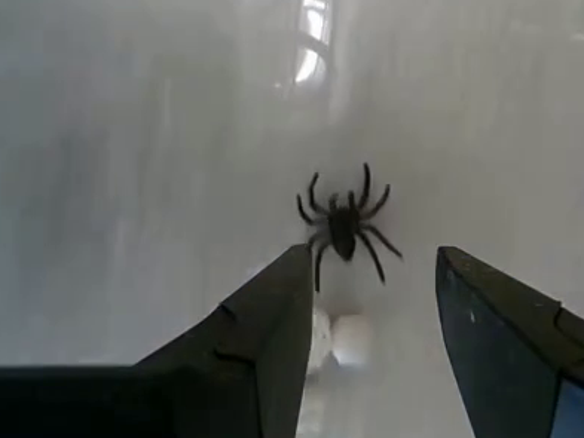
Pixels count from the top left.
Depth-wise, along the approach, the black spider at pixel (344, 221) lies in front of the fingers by 0.9 in.
